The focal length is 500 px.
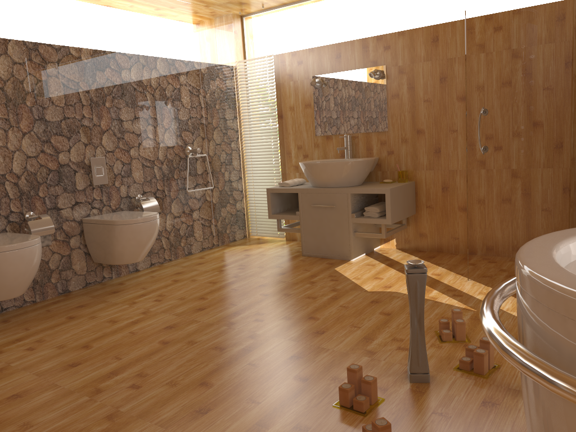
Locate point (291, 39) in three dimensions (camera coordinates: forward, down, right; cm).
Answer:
(464, -164, 3)

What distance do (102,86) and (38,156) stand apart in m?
0.73

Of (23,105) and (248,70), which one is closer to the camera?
(23,105)

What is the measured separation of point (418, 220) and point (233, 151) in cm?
191

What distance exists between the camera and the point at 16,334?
2771 mm

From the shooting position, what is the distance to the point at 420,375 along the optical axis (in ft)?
6.38

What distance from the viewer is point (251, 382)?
6.70 feet

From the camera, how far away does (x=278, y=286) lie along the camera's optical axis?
337 centimetres

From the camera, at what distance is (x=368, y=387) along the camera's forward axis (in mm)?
1805

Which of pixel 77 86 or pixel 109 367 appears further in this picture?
pixel 77 86

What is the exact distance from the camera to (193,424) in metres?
1.77

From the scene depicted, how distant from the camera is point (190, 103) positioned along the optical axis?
14.4 feet

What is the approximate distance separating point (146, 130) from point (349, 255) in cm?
190

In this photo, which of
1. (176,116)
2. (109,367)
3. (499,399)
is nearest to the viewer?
(499,399)

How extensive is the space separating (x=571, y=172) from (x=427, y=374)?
1168 mm

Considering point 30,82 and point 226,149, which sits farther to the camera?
point 226,149

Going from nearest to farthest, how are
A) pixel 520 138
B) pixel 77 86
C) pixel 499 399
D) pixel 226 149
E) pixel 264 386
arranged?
pixel 499 399 < pixel 264 386 < pixel 520 138 < pixel 77 86 < pixel 226 149

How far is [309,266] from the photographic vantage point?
3.81 meters

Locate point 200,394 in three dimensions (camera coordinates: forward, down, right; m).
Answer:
(1.98, 0.71, -0.35)

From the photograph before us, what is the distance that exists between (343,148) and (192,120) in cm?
136

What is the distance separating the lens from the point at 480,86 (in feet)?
9.73

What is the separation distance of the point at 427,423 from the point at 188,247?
3097 mm

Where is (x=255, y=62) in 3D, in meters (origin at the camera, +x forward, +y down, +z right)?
(4.75, -1.46, -0.31)
